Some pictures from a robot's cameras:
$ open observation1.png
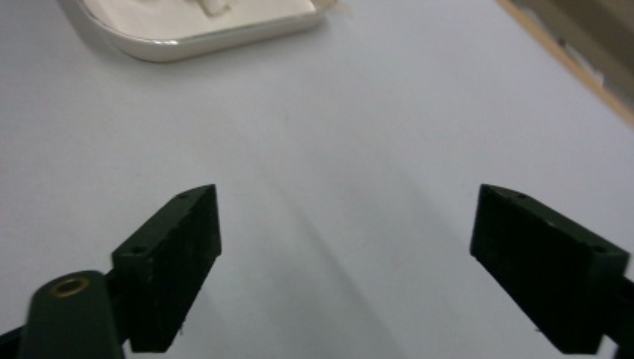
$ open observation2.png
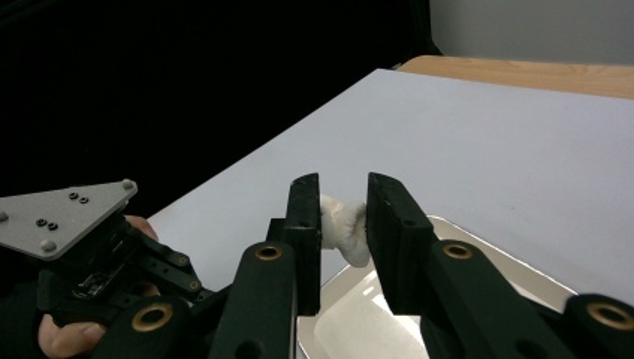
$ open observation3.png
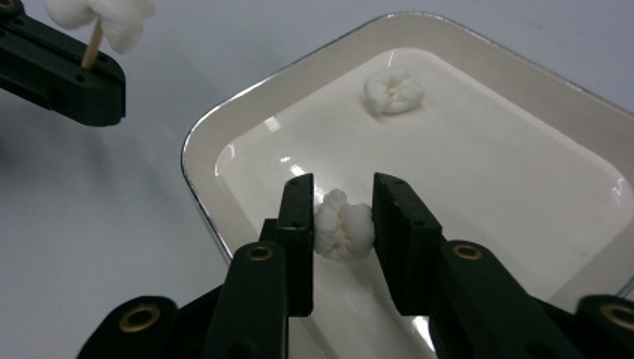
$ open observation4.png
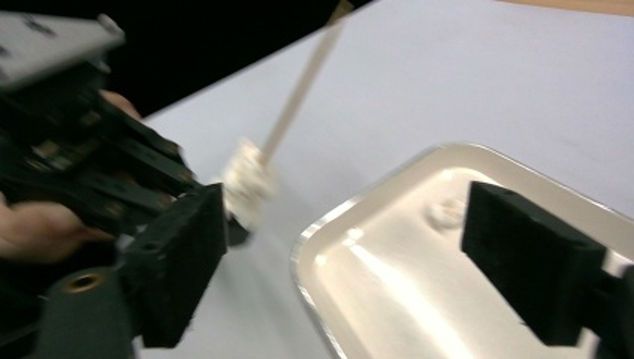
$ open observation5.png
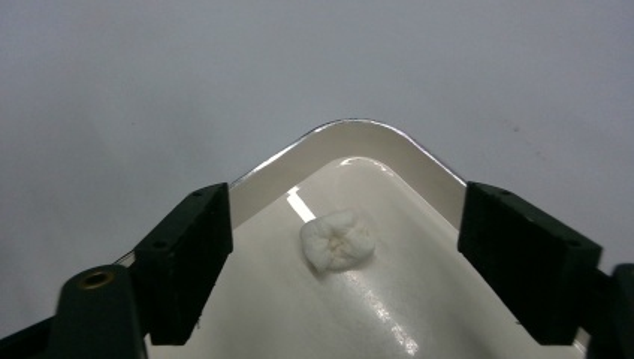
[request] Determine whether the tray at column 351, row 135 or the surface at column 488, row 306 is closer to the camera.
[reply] the surface at column 488, row 306
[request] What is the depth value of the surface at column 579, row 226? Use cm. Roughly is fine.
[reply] approximately 13 centimeters
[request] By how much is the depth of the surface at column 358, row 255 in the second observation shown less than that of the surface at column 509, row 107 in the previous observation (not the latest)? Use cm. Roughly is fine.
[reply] 15 centimeters
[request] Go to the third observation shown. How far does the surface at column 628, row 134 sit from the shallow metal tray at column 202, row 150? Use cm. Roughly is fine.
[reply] approximately 17 centimeters
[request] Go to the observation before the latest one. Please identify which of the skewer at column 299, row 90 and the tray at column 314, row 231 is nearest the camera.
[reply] the tray
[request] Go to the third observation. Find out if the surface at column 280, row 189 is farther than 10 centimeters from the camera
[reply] yes
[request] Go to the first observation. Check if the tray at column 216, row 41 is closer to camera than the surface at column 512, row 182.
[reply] yes
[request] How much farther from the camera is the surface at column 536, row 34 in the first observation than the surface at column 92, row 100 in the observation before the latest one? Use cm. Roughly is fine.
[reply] 18 centimeters
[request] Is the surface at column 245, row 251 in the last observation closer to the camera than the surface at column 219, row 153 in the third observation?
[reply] yes
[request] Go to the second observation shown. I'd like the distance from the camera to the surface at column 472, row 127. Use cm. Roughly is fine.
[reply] approximately 37 centimeters
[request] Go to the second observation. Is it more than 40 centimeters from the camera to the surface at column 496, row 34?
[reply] yes
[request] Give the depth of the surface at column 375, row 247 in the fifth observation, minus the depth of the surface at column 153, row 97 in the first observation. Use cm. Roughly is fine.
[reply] -3 centimeters
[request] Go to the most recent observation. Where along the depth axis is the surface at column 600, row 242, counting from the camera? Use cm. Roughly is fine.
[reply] approximately 12 centimeters
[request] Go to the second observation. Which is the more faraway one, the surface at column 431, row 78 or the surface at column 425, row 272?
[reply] the surface at column 431, row 78
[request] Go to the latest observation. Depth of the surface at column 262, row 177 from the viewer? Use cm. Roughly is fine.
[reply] approximately 13 centimeters
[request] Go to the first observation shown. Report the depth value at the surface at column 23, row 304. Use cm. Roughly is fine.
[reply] approximately 10 centimeters
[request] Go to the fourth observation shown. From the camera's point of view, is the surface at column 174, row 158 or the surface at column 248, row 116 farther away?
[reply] the surface at column 248, row 116
